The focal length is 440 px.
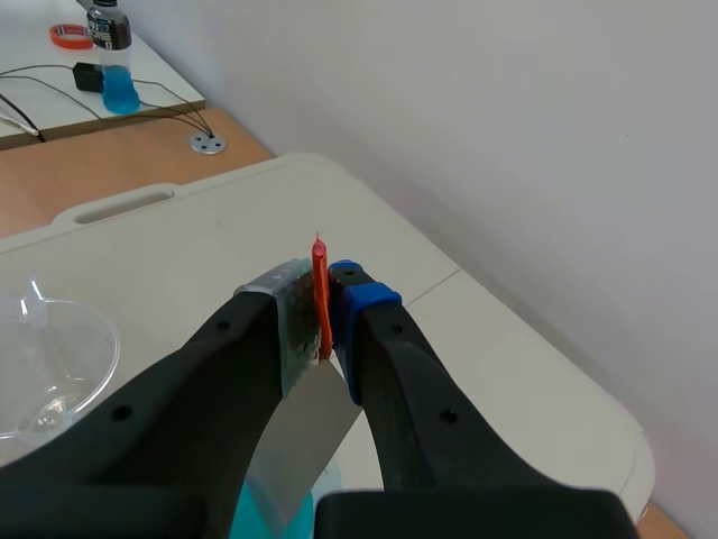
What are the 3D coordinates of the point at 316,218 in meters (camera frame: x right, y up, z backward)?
(-0.058, 0.058, -0.528)

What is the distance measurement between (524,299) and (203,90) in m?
0.87

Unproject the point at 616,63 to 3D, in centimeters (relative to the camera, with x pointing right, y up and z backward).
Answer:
(26.4, 21.4, -45.6)

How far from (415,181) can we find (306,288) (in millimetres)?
617

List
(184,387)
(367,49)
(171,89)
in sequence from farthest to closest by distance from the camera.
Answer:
(171,89) > (367,49) > (184,387)

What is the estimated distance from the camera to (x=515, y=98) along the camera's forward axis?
21.46 inches

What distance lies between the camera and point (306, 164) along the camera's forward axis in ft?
1.93

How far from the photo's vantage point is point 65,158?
785 mm

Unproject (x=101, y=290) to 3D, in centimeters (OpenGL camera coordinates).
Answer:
(-23.9, -2.1, -39.4)

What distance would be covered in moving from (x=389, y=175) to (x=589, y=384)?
0.44 m

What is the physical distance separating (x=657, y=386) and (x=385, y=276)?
1.285 feet

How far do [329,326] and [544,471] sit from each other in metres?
0.35

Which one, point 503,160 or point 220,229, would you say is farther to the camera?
point 503,160

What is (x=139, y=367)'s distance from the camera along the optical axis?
1.179 feet

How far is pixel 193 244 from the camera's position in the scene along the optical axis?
45.5cm

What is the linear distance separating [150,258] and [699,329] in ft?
1.99

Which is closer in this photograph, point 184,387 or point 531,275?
point 184,387

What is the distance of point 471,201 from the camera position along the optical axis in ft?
2.14

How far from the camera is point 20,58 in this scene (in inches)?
36.49

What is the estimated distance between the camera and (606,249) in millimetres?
542

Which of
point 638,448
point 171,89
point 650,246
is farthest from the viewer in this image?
point 171,89

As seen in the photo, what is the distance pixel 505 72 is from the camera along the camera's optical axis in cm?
54.0

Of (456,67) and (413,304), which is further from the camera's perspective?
(456,67)
